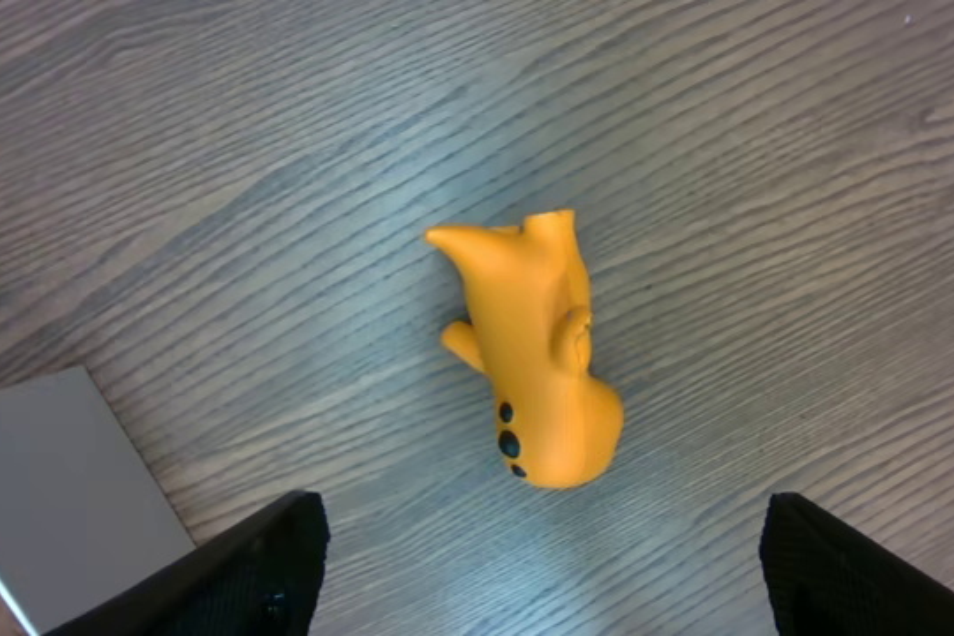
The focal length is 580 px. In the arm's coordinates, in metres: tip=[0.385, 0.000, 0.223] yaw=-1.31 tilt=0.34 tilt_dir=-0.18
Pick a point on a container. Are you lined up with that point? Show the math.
Container: pixel (62, 486)
Spot straight below the gripper: (477, 340)
Gap right in the image ≈ -0.190 m
Gap up in the image ≈ -0.064 m
Image right, in the arm's axes = (cos(yaw), sin(yaw)) = (cos(-1.31), sin(-1.31)) = (0.258, -0.966)
Image up, in the arm's axes = (-sin(yaw), cos(yaw)) = (0.966, 0.258)
Move = gap right × image right + gap up × image up = -0.190 × (0.258, -0.966) + (-0.064) × (0.966, 0.258) = (-0.111, 0.167) m
New position = tip + move = (0.385, 0.000) + (-0.111, 0.167) = (0.274, 0.167) m
Length of the move = √((-0.111)² + 0.167²) = 0.201 m
Lined up (within 0.02 m)? 0.201 ≥ 0.02, so no
